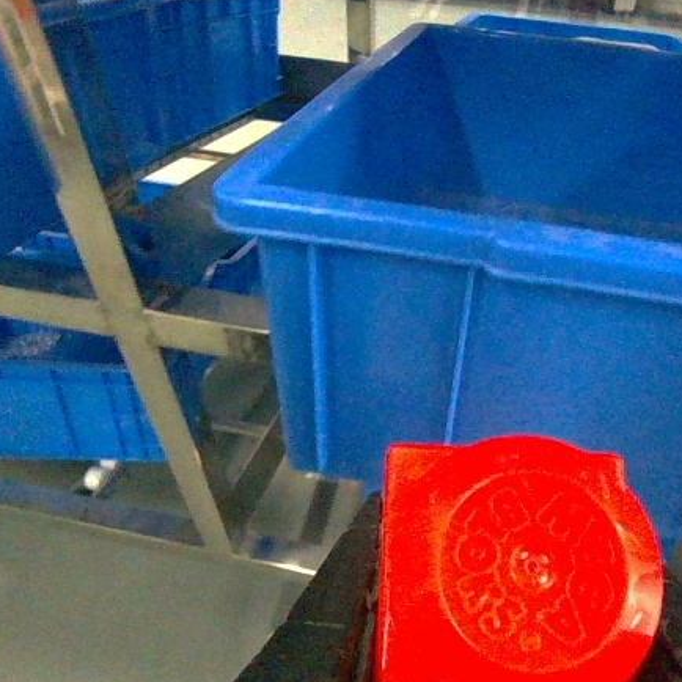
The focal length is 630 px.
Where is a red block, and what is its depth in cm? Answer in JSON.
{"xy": [517, 577], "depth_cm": 7.1}
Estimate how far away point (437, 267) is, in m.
0.252
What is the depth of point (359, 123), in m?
0.413
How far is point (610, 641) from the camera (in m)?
0.064
